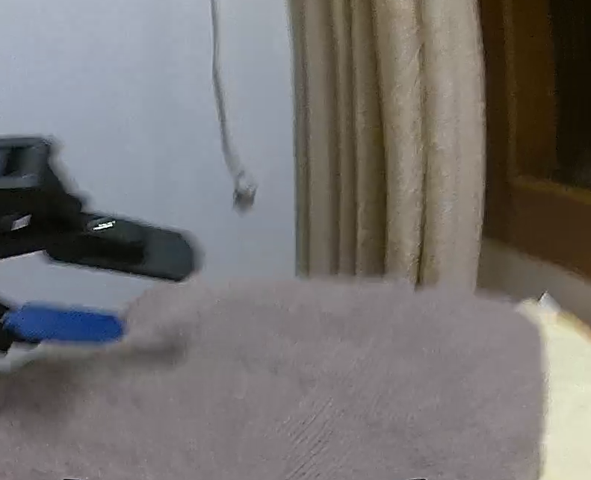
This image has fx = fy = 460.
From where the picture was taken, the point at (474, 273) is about 55cm away.
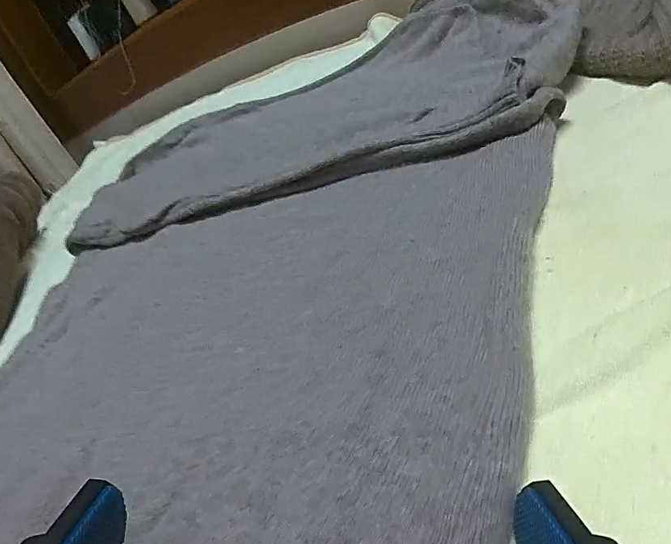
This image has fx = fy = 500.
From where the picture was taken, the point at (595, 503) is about 10cm away.
